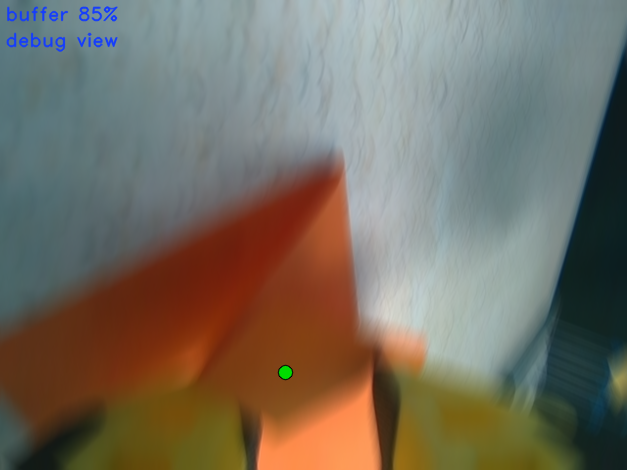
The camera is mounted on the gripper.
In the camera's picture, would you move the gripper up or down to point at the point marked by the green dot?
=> Up
